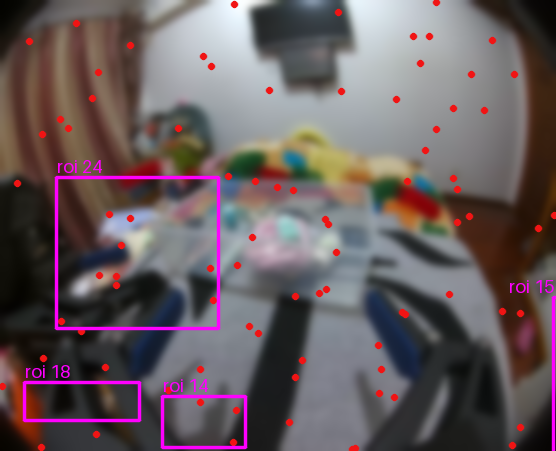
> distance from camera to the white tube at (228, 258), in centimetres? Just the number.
22.0
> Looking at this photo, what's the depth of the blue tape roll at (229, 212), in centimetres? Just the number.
34.1
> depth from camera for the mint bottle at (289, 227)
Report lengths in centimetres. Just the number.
24.6
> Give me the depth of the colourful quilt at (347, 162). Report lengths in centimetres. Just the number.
79.0
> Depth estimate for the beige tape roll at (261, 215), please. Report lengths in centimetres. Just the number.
33.4
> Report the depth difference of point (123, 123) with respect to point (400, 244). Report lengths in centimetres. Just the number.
116.8
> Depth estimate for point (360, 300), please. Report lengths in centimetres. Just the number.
20.0
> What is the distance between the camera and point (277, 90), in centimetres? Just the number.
143.1
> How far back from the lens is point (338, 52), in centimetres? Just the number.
111.2
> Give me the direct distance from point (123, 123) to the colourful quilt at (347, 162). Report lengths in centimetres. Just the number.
193.4
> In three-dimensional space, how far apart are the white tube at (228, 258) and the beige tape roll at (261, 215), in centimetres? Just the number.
12.9
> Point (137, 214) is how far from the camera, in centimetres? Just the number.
84.8
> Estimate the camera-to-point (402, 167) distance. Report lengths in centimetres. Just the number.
69.6
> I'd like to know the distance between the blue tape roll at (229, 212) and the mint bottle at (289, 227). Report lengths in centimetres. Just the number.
13.2
